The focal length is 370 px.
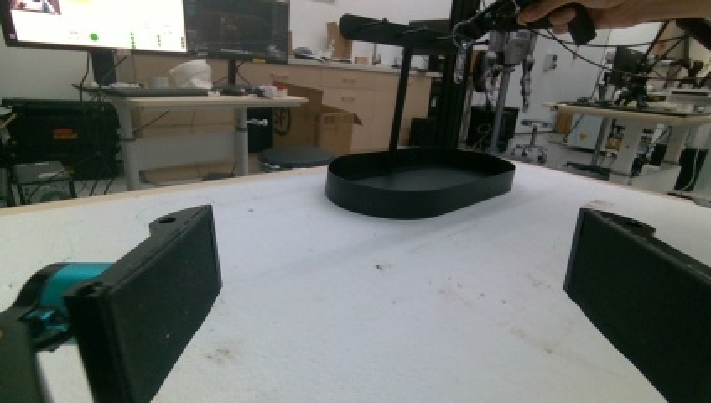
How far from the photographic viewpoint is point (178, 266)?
0.231 ft

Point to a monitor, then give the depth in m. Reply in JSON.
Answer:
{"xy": [93, 20], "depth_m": 1.348}

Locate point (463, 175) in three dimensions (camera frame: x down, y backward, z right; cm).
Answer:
(-4.0, -55.6, 16.5)

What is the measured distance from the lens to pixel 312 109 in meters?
2.309

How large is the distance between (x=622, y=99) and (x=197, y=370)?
2.486 meters

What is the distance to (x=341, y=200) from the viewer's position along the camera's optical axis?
1.269ft

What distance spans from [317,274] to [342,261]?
1.11 inches

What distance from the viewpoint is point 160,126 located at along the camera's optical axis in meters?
2.121

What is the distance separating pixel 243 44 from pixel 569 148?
144.55 inches

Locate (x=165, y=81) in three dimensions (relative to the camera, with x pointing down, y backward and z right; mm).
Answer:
(-543, -1638, -864)

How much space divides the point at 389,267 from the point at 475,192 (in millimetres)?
195

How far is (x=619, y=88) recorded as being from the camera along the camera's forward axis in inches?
82.21

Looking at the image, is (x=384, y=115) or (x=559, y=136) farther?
(x=559, y=136)

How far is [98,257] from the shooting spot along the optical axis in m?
0.259

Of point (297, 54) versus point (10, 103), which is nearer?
point (10, 103)

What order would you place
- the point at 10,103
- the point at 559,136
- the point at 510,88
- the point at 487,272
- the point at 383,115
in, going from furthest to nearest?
the point at 559,136, the point at 510,88, the point at 383,115, the point at 10,103, the point at 487,272

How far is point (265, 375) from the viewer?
0.171 m

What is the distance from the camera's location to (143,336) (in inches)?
2.30
